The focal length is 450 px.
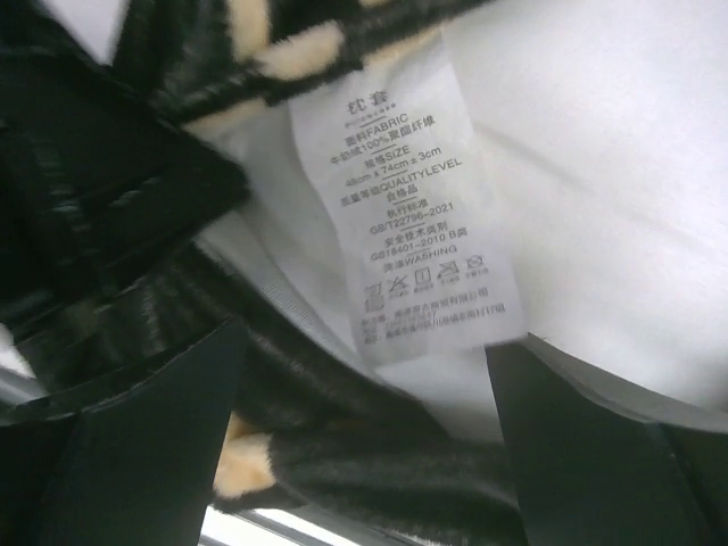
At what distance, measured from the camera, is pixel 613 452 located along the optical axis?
7.2 centimetres

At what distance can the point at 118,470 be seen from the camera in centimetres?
7.8

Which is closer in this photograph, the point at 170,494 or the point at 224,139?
the point at 170,494

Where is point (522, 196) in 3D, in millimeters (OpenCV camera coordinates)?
(61, -32, 171)

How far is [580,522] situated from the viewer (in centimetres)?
8.3

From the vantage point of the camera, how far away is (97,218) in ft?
0.366

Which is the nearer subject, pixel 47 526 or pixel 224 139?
pixel 47 526

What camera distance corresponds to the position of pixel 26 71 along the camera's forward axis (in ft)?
0.307

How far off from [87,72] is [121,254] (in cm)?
4.7

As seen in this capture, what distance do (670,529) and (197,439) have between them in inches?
3.86

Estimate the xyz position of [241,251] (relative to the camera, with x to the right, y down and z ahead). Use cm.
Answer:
(-5.9, -1.3, 21.2)

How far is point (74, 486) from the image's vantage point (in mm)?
67

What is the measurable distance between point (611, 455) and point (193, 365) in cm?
9.0

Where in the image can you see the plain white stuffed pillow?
(614, 171)

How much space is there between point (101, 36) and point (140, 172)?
16.7 cm

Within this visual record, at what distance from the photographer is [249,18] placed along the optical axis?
0.141 meters

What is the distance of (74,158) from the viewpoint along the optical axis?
10.5 centimetres

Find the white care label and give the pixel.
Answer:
(404,205)

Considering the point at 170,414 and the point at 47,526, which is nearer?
the point at 47,526
